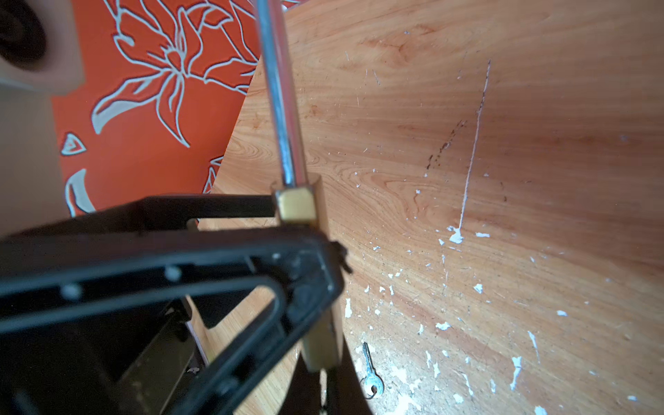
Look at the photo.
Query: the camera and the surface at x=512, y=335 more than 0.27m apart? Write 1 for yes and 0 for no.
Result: 0
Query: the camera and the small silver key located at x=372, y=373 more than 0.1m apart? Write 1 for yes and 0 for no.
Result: 1
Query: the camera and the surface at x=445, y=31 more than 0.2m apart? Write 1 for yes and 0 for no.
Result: 1
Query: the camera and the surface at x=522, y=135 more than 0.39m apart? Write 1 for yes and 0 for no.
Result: 0
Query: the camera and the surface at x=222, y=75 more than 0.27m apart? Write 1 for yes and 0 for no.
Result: 1
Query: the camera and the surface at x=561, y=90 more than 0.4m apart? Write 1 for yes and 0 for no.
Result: 0
